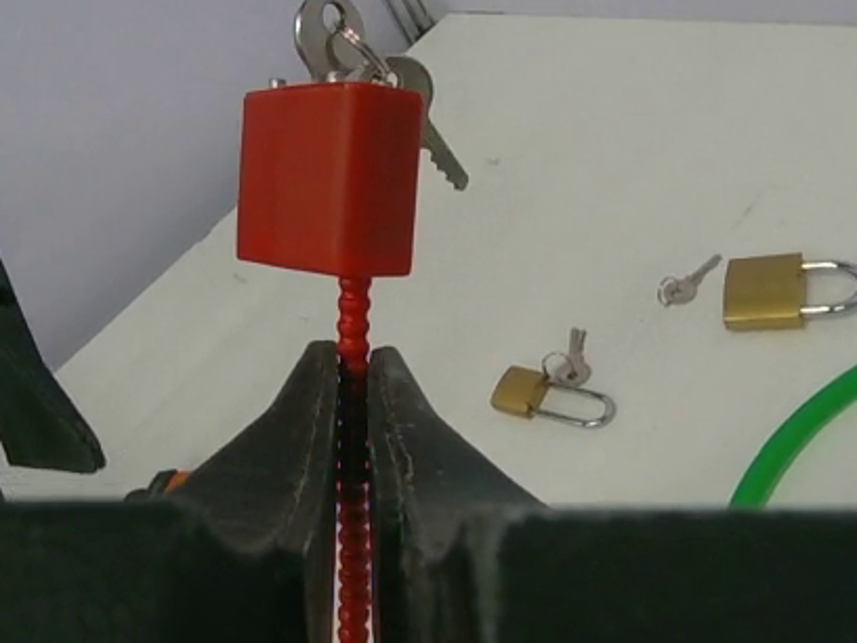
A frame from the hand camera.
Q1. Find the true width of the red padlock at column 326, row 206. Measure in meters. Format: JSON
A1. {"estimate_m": 0.030}

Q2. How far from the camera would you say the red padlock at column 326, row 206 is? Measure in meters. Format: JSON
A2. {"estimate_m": 0.127}

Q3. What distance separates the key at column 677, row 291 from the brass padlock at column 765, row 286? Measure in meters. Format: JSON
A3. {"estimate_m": 0.057}

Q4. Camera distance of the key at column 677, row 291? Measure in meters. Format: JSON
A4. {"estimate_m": 0.502}

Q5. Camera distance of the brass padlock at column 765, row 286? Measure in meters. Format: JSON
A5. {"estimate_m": 0.454}

